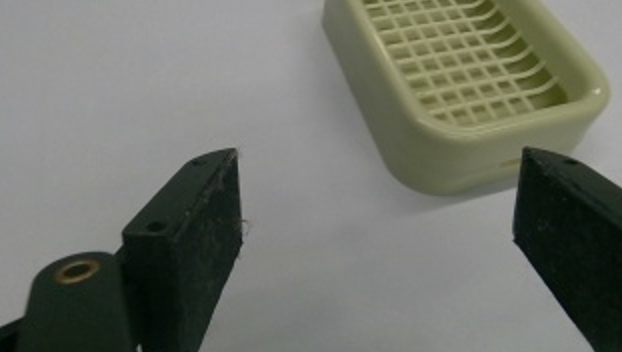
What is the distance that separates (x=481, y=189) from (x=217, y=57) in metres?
0.130

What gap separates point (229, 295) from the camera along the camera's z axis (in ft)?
0.469

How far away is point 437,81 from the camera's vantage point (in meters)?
0.179

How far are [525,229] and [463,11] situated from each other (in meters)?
0.144

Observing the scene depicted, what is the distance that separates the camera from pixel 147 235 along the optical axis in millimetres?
68

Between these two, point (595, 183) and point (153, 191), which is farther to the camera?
point (153, 191)

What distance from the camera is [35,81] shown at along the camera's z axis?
0.189 m

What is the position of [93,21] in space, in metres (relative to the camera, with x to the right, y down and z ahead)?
(-0.106, -0.075, 0.211)

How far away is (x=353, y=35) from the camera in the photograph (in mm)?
177

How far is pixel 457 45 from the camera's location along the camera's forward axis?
0.192 meters

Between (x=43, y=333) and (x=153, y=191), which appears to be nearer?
(x=43, y=333)

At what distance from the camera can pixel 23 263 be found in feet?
0.480

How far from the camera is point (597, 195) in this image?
7.5 centimetres

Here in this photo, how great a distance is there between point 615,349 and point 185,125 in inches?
6.18

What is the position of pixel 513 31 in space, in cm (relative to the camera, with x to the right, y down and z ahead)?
(9.2, -6.6, 19.0)

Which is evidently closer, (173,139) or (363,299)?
(363,299)

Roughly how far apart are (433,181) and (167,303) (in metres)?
0.112

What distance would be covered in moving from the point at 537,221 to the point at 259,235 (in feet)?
0.303

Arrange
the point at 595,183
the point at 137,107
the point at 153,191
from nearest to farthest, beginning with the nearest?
the point at 595,183
the point at 153,191
the point at 137,107

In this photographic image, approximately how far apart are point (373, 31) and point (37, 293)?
0.466 ft

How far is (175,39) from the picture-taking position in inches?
8.13

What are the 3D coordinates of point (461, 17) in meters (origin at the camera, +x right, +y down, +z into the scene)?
(0.071, -0.076, 0.199)

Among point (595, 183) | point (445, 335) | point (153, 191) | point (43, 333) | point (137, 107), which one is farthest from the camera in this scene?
point (137, 107)
